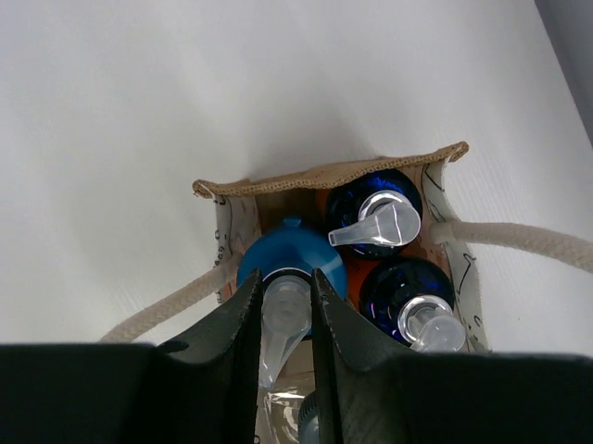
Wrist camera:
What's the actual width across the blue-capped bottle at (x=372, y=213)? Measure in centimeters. Something like 5.3 centimeters.
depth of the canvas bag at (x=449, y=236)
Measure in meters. Around 0.190 meters.
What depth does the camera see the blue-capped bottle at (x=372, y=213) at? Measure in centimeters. Maybe 17.7 centimeters.
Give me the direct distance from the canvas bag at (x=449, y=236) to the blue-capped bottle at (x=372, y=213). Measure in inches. It's about 1.8 inches.
